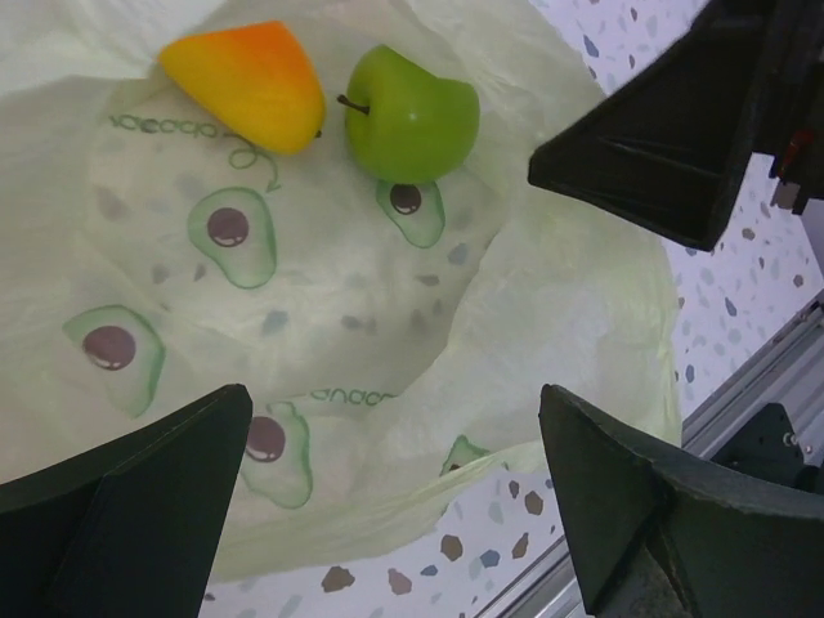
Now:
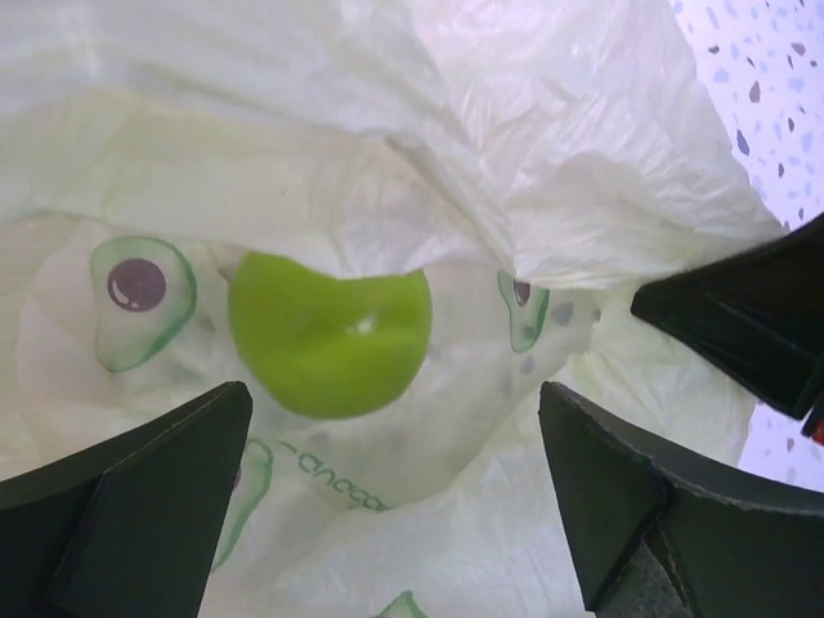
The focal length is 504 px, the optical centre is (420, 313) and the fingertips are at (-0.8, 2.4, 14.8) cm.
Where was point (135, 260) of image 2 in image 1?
[103, 328]
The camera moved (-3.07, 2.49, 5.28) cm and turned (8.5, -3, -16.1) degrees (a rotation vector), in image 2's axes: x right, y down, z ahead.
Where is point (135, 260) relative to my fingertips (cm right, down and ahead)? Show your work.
Same point in image 1: (103, 328)
Lens distortion: small
With the camera's turn undone = (103, 328) rotated by (-8.5, 3, 16.1) degrees = (135, 318)
Disparity in y = 318 − 260 = 58 px
Pixels from centre = 318 − 313 = 5 px
Depth = (focal length × move down − pixels from centre × move ahead) ÷ disparity = (504 × 2.49 − 5 × 5.28) ÷ 58 = (1254.96 − 26.4) ÷ 58 = 1228.56 ÷ 58 = 21.2 cm
Right of the camera = (x − centre x) × depth ÷ focal length = (135 − 420) × 21.2 ÷ 504 = -12.0 cm
Down from the camera = (y − centre y) × depth ÷ focal length = (260 − 313) × 21.2 ÷ 504 = -2.2 cm
From the fingertips = (right, down, depth) − fingertips = (-12.0, -2.2, 21.2) − (-0.8, 2.4, 14.8) = (-11.2, -4.6, 6.4) cm
If I closed now, would that point be between the fingertips? no
